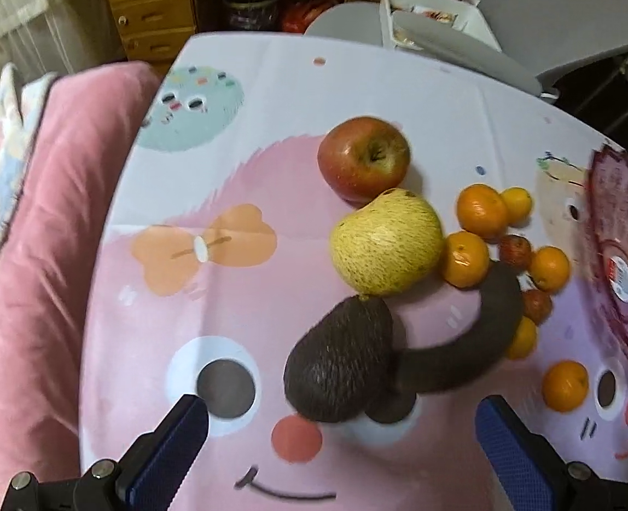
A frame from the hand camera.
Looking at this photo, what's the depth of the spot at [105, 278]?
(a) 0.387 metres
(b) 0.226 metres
(b)
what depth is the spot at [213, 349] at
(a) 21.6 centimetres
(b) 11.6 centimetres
(a)
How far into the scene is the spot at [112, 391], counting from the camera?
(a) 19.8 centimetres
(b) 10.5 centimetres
(a)
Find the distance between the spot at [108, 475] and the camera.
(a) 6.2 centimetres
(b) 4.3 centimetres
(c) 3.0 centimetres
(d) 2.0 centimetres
(a)
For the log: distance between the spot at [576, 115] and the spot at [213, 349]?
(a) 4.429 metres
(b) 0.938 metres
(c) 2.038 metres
(b)
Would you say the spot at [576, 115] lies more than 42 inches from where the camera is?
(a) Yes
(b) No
(b)
